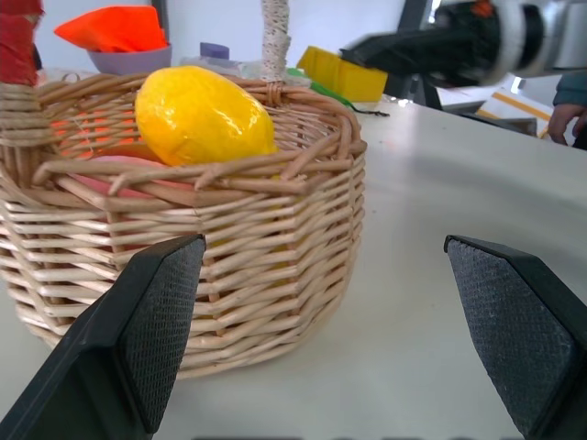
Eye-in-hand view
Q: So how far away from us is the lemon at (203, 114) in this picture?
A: 0.166 metres
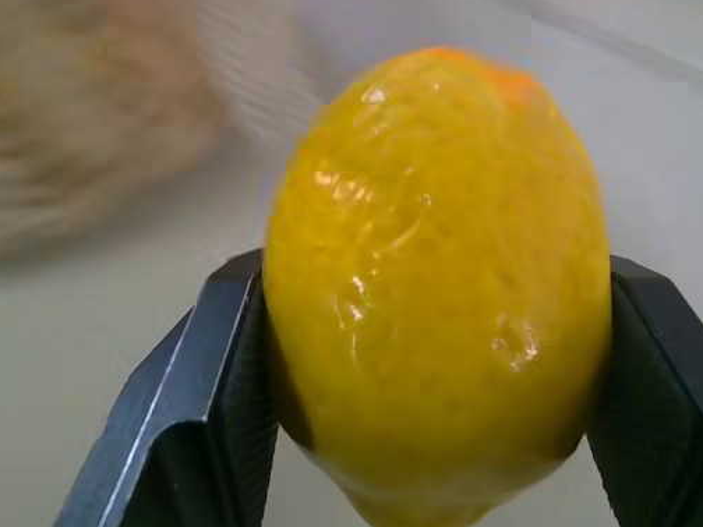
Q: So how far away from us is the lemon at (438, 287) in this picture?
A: 0.060 metres
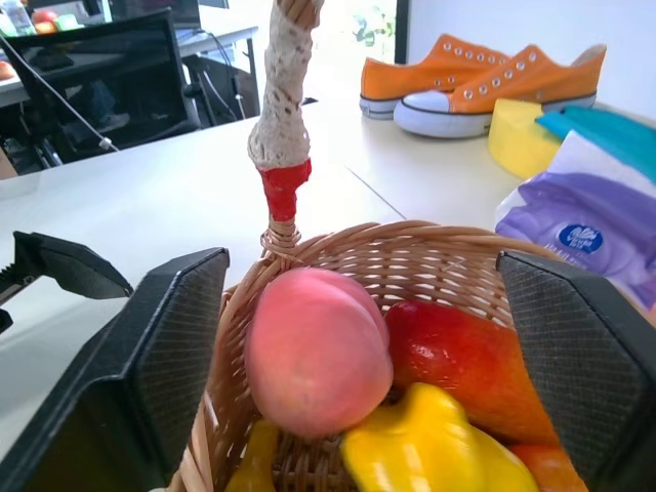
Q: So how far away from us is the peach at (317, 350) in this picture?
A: 0.165 metres
